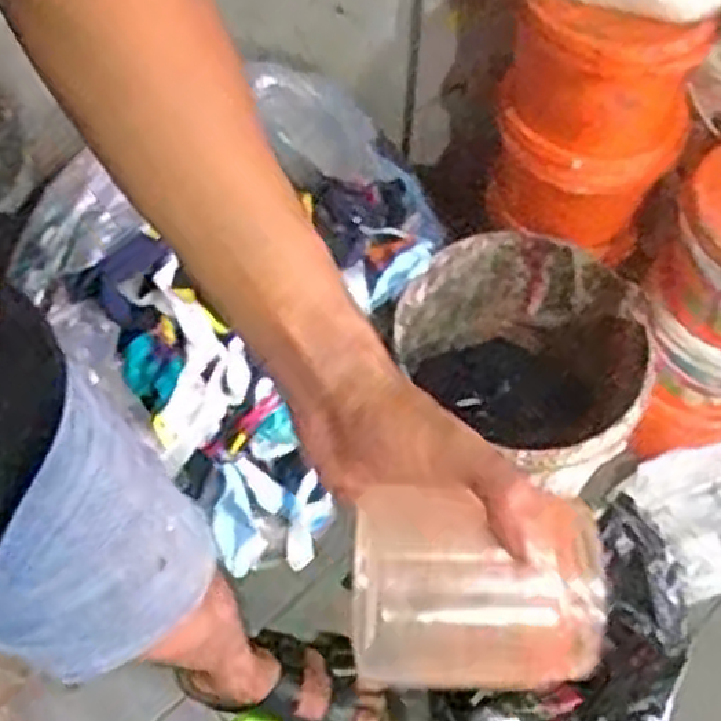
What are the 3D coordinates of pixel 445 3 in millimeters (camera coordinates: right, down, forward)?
(112, -475, 1358)

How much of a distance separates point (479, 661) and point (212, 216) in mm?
232

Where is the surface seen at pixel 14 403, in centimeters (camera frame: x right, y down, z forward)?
(-18.5, 2.3, 56.4)

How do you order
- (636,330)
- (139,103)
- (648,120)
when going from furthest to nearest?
(636,330) > (648,120) > (139,103)

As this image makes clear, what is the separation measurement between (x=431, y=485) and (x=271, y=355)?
0.319 ft

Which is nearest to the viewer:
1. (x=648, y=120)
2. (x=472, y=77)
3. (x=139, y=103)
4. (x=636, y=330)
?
(x=139, y=103)

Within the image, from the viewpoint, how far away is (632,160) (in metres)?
1.103

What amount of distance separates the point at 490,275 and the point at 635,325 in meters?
0.201

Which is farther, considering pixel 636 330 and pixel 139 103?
pixel 636 330

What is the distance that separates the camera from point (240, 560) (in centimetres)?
125.5

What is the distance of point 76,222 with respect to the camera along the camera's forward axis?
1.166 meters

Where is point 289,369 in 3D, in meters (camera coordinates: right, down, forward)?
(-0.032, 0.004, 0.478)

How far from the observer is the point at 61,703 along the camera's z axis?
52.78 inches

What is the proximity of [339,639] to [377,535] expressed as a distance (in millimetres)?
930

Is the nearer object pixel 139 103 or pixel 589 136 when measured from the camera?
pixel 139 103

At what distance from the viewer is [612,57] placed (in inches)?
40.28

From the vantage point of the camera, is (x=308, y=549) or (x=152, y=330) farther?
(x=308, y=549)

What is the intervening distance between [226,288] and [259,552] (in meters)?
0.831

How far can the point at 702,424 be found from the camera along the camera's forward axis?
1.394 metres

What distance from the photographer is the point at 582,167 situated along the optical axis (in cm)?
113.9

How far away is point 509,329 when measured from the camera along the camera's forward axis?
57.25 inches

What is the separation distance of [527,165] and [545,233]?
10.1 cm

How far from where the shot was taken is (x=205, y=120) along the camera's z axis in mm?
464
